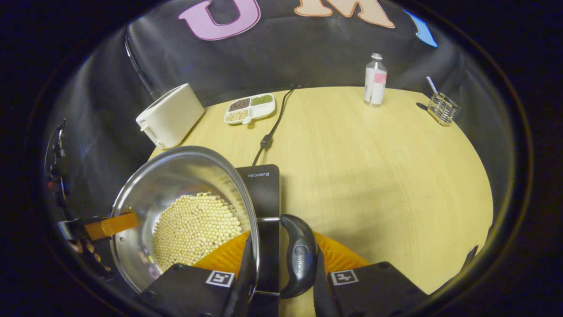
<question>Which has the larger distance to the camera, the surface at x=267, y=240 or the surface at x=287, y=139?</question>
<answer>the surface at x=287, y=139</answer>
<question>How far is the surface at x=163, y=97 from the surface at x=271, y=254? Say it as you would aloud.</question>
<answer>sixty centimetres</answer>
<question>What distance separates the surface at x=271, y=254 from the camera? Say it as you would aloud.</question>
<answer>fifteen centimetres</answer>
